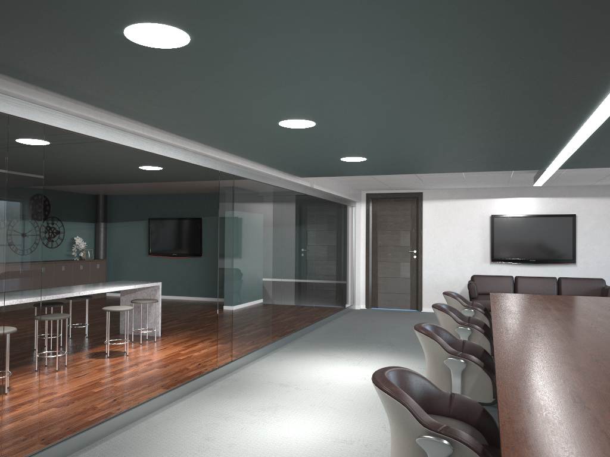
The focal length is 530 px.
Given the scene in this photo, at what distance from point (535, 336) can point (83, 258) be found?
32.9 ft

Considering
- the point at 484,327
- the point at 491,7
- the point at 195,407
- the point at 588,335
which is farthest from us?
the point at 484,327

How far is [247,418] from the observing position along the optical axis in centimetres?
372

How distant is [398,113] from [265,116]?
0.82m

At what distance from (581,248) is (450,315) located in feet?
19.2

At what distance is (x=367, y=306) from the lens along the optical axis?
32.1 feet

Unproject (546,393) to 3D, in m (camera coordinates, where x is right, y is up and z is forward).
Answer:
(0.87, -0.60, 1.91)

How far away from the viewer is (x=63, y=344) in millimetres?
6228

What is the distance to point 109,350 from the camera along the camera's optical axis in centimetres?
595

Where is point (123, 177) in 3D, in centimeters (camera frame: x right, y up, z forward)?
(-227, 65, 663)

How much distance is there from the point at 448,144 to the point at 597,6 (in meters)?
2.49

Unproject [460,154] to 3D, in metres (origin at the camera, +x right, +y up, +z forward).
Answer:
(1.39, 0.66, 4.70)

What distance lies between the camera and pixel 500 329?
3303mm

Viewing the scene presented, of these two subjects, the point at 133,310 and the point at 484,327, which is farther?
the point at 133,310

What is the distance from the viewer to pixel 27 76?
8.36 feet

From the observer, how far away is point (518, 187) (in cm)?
899

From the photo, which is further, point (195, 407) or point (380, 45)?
point (195, 407)

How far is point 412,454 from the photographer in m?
1.78

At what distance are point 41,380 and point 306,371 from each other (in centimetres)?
237

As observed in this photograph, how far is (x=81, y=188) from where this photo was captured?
33.3ft

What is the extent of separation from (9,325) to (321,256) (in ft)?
17.6

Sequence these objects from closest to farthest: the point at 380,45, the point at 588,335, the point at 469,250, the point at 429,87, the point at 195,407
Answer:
the point at 380,45
the point at 429,87
the point at 588,335
the point at 195,407
the point at 469,250

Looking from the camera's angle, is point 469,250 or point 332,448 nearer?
point 332,448
